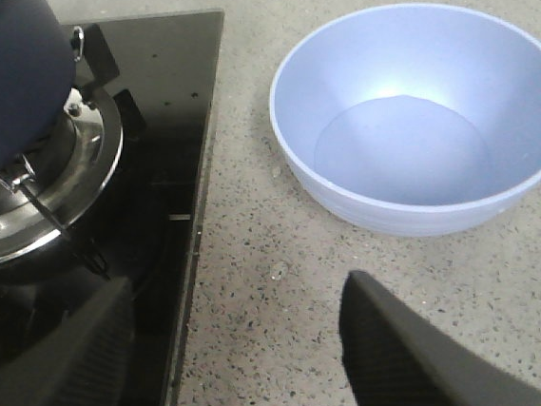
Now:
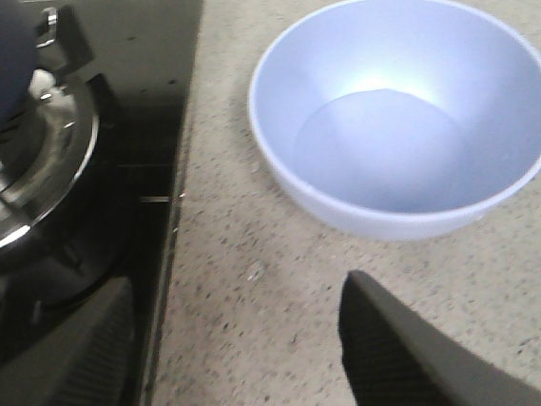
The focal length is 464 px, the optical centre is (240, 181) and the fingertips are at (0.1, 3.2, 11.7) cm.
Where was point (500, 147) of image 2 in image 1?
[519, 146]
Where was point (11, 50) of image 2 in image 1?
[48, 64]
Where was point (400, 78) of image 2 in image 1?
[416, 84]
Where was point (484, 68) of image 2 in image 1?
[499, 72]
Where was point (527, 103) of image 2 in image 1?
out of view
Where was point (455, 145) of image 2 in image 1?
[474, 146]
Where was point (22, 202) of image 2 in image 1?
[52, 208]
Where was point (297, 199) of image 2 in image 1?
[318, 196]
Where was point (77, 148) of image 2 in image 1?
[104, 158]
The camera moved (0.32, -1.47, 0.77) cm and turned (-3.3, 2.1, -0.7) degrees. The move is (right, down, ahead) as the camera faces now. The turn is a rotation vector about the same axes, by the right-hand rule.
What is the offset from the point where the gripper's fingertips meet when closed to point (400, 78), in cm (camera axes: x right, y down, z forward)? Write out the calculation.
Match in image 1: (416, 84)
Lens distortion: small
With the camera's turn undone = (416, 84) rotated by (3.3, -2.1, 0.7) degrees = (400, 59)
Parallax in y = 59 - 78 = -19 px
Pixels from centre = 59 - 181 = -122 px
Depth = (focal length · move down - pixels from centre · move ahead) / parallax = (464 · (-1.47) - (-122) · 0.77) / (-19) = (-682.08 - (-93.94)) / (-19) = -588.14 / (-19) = 31.0 cm
Right of the camera = (x - centre x) · depth / focal length = (400 - 240) · 31.0 / 464 = 10.7 cm
Down from the camera = (y - centre y) · depth / focal length = (78 - 181) · 31.0 / 464 = -6.9 cm
Offset = (right, down, depth) - fingertips = (10.7, -6.9, 31.0) - (0.1, 3.2, 11.7) = (10.6, -10.1, 19.3) cm
Would closing now pinch that exact spot? no
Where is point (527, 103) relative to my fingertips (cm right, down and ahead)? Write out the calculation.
Match in image 1: out of view, so can't triangulate
Depth by eye ≈ 23.5 cm
Right of the camera ≈ 14.3 cm
Down from the camera ≈ -3.9 cm
Offset = (right, down, depth) - fingertips = (14.3, -3.9, 23.5) - (0.1, 3.2, 11.7) = (14.2, -7.1, 11.8) cm
Would closing now pinch that exact spot? no
